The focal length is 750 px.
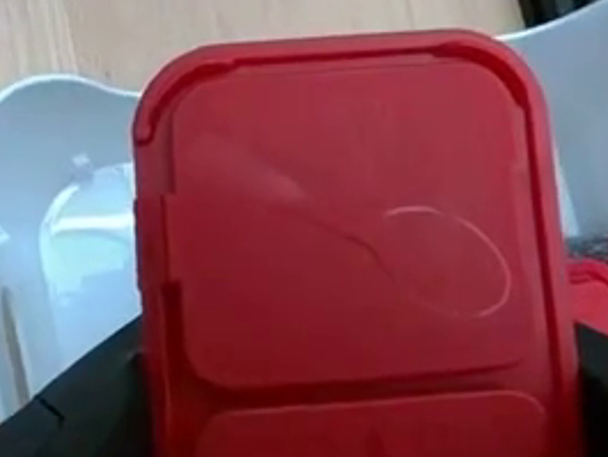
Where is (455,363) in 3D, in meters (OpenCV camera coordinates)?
(0.015, 0.014, 0.076)

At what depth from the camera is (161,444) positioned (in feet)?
0.248

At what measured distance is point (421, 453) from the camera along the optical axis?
0.074 metres

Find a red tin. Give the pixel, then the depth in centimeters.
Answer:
[352, 320], 7.5 centimeters

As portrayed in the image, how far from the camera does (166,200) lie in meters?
0.075

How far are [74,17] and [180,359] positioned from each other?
0.603 ft

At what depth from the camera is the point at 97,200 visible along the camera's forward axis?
0.224 meters

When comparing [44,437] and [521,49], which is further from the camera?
[521,49]

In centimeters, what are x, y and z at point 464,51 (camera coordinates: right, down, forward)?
(1.7, -1.9, 7.9)

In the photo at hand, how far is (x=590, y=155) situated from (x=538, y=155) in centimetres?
17.5

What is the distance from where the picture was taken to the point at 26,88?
146 millimetres

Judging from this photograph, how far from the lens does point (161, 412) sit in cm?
7.5

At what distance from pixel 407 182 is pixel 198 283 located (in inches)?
0.93

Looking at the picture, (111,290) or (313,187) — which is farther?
(111,290)

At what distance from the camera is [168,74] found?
7.7 centimetres

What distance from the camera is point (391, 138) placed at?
7.7cm

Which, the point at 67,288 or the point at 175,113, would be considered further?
the point at 67,288
